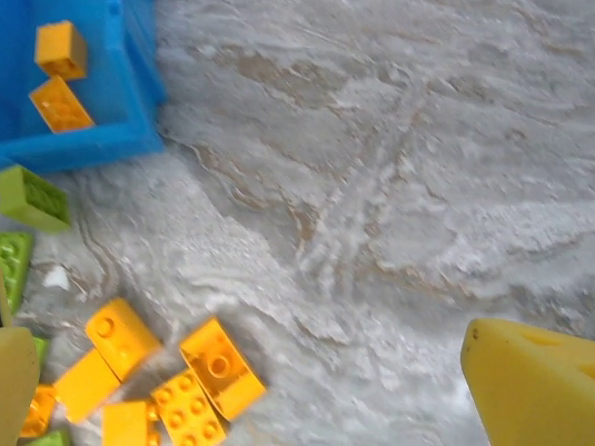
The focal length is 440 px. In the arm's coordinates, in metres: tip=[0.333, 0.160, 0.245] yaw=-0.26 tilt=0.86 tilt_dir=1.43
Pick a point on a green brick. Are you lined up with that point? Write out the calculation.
Green brick: pixel (29, 200)
Spot straight below the gripper: (295, 358)
Error right in the image ≈ -0.179 m
Error up in the image ≈ 0.106 m
Image right, in the arm's axes = (cos(yaw), sin(yaw)) = (cos(-0.26), sin(-0.26)) = (0.966, -0.257)
Image up, in the arm's axes = (-sin(yaw), cos(yaw)) = (0.257, 0.966)
Move = error right × image right + error up × image up = -0.179 × (0.966, -0.257) + 0.106 × (0.257, 0.966) = (-0.146, 0.148) m
Target = tip + move = (0.333, 0.160) + (-0.146, 0.148) = (0.187, 0.308) m
Length of the move = √((-0.146)² + 0.148²) = 0.208 m
Lined up (within 0.02 m)? 0.208 ≥ 0.02, so no
